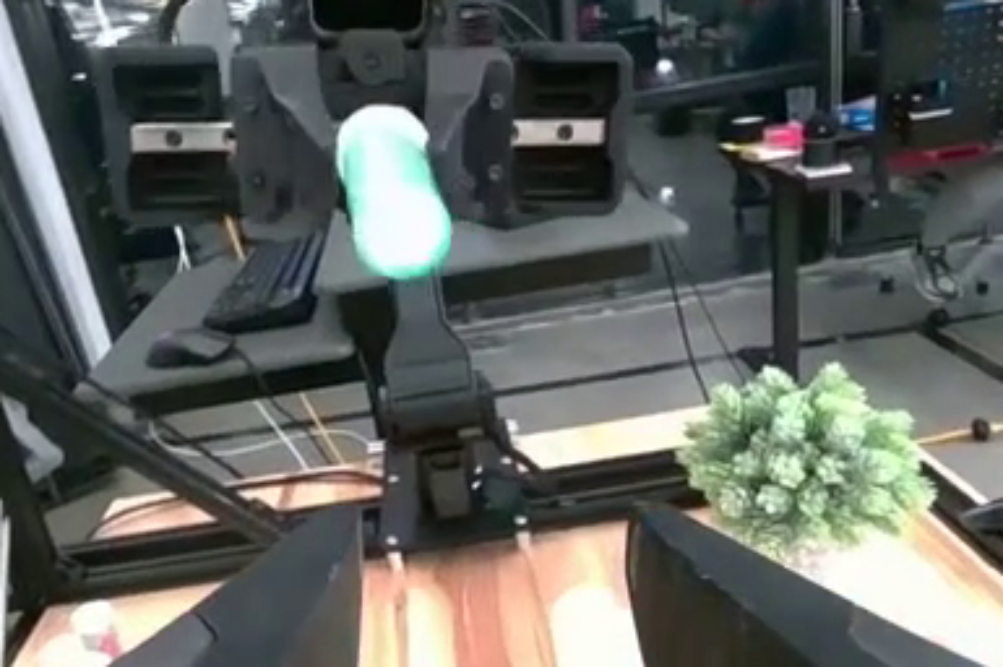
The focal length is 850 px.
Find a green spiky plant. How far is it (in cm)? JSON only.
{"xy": [801, 459], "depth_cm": 52.5}
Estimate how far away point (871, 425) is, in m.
0.530
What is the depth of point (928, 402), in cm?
251.0
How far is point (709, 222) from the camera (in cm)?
358.8
